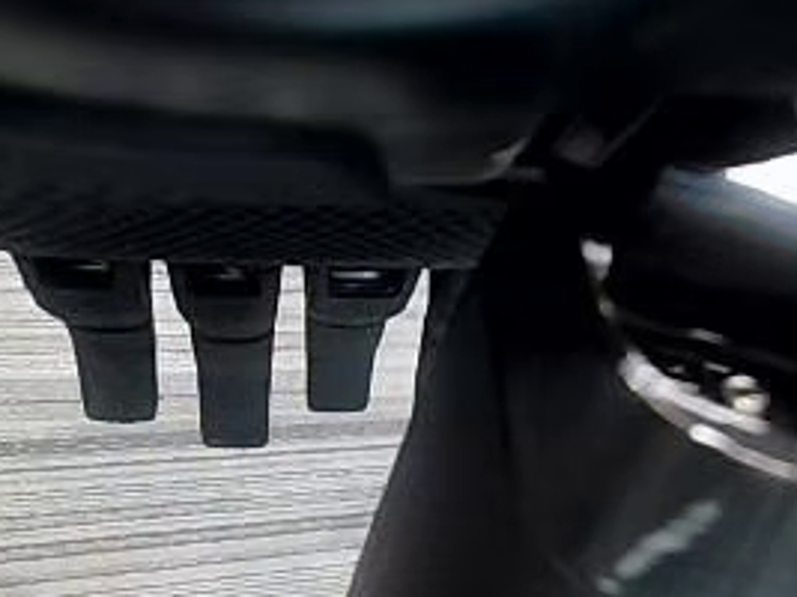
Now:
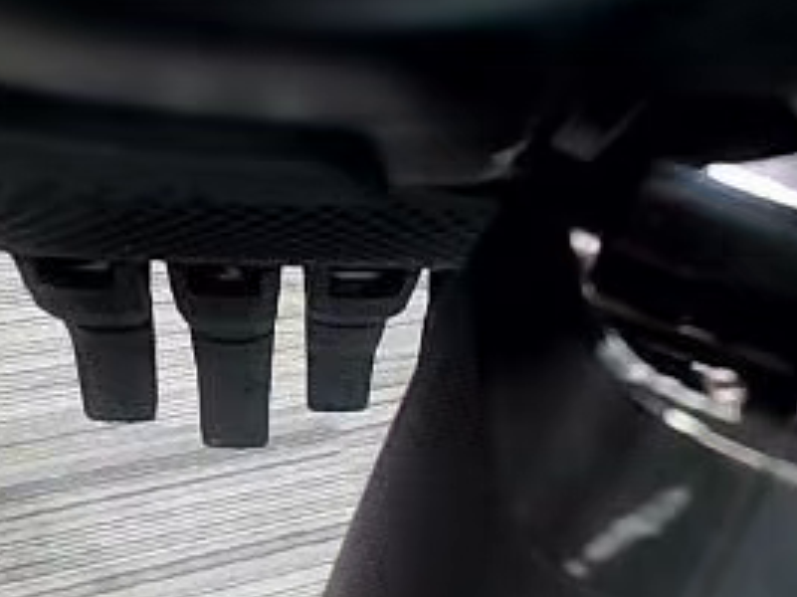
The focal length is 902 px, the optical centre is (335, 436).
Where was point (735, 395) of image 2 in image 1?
on the gripper
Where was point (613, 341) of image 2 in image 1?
on the gripper
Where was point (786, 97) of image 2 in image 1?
on the gripper
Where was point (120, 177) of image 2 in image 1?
on the gripper
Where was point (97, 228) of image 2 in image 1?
on the gripper
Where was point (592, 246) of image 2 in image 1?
on the gripper
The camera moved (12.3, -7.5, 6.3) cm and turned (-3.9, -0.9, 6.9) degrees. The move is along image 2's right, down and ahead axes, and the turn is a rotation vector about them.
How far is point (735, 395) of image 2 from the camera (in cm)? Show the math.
In image 1: it moves with the camera, so can't triangulate
Depth ≈ 6.3 cm
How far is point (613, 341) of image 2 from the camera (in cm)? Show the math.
In image 1: it moves with the camera, so can't triangulate
Depth ≈ 6.0 cm
